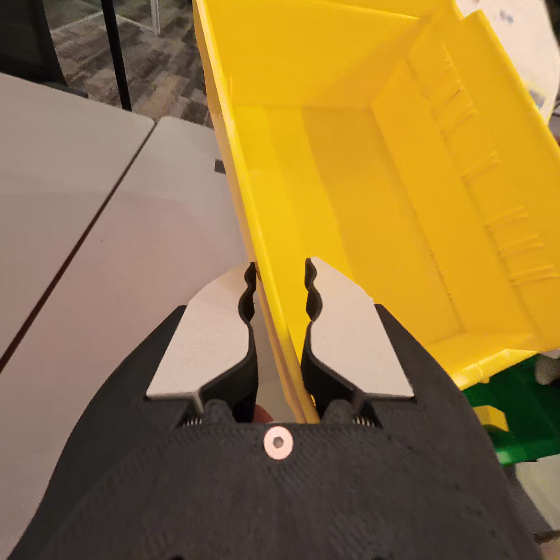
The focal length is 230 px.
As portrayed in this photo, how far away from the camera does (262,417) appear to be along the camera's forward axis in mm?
259

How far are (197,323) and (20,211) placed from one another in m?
0.421

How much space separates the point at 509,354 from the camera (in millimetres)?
166

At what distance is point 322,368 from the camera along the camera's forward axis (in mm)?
68

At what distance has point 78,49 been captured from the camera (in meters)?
2.059

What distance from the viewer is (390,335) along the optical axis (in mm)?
79

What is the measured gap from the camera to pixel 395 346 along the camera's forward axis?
0.246 ft

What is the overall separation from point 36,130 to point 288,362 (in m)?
0.615

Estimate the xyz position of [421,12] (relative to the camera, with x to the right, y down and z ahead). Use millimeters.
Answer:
(117, -223, 196)

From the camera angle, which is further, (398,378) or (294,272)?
(294,272)

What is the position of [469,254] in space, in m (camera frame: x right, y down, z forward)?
(0.168, -0.023, 0.208)

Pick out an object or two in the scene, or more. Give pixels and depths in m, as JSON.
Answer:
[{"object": "green box", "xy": [515, 424], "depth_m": 0.281}, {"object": "floor", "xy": [136, 45], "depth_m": 2.486}, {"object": "yellow box", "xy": [348, 181], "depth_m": 0.234}]

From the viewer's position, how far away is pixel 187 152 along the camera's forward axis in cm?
51.0

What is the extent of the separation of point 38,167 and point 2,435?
38.5cm

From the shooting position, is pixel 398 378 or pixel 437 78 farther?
pixel 437 78

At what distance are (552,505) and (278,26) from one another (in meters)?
0.612

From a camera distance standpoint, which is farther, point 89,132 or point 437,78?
point 89,132

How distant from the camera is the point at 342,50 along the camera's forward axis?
8.02 inches
